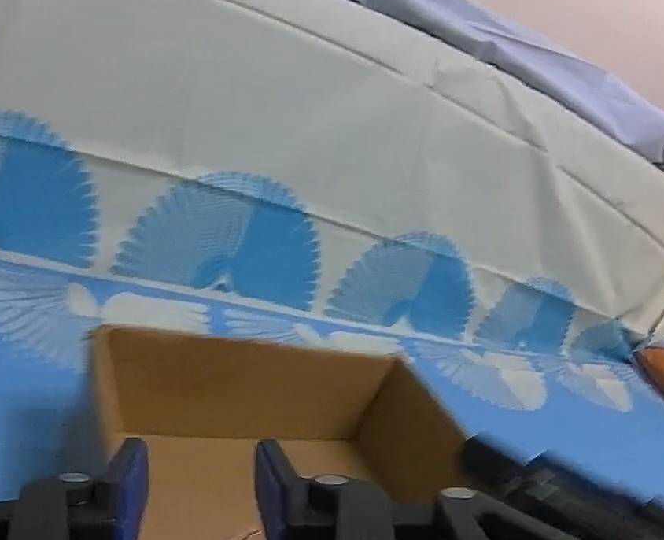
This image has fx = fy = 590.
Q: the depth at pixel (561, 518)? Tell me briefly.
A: Maybe 195 millimeters.
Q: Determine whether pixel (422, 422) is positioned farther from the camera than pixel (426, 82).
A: no
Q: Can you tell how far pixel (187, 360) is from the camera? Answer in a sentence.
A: I'd say 442 millimeters.
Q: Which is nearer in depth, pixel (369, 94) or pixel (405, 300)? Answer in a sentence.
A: That would be pixel (369, 94).
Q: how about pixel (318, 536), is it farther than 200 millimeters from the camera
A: no
